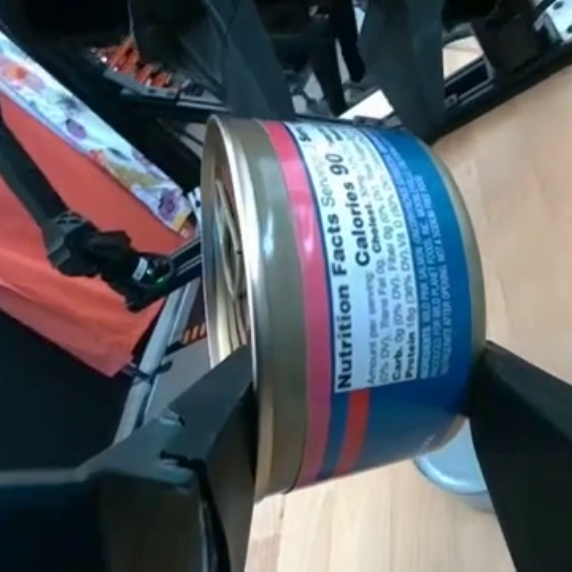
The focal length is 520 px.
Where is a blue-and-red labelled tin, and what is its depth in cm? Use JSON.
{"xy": [340, 259], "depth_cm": 8.7}
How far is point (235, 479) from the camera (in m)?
0.081
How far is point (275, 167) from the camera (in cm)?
9.1
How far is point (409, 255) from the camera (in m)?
0.090
